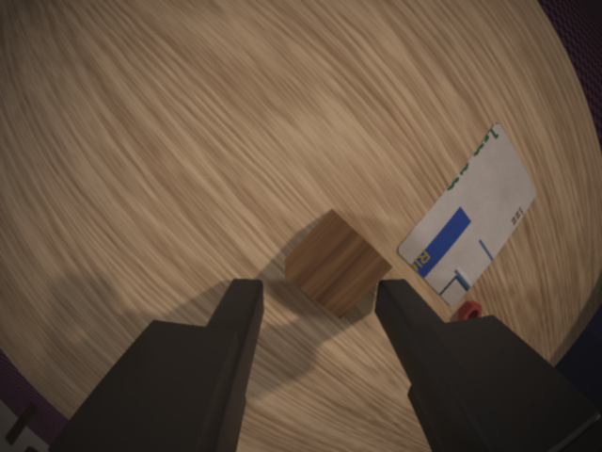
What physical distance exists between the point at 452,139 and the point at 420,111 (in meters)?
0.020

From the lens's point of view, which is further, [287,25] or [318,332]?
[318,332]

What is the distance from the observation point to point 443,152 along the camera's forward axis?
103mm

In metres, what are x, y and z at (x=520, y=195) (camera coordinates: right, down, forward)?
(0.122, -0.017, 0.110)

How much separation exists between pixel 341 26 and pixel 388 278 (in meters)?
0.113

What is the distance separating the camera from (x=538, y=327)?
0.140 meters

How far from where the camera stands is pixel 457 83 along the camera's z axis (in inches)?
3.74

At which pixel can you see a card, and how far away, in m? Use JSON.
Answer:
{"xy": [470, 218], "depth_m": 0.111}

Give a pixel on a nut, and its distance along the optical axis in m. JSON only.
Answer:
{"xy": [467, 309], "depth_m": 0.119}

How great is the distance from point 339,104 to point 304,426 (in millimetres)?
186

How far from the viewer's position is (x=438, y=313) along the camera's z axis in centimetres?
12.3

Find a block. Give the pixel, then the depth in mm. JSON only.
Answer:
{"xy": [335, 265], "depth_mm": 92}

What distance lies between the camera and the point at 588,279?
138mm

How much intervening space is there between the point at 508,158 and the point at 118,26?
0.204 meters

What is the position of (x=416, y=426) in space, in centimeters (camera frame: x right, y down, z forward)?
(9.1, 15.8, 15.3)

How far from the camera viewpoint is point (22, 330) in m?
0.112

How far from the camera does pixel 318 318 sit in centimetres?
11.8

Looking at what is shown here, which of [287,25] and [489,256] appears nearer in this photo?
[287,25]

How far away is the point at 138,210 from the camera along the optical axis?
0.100m
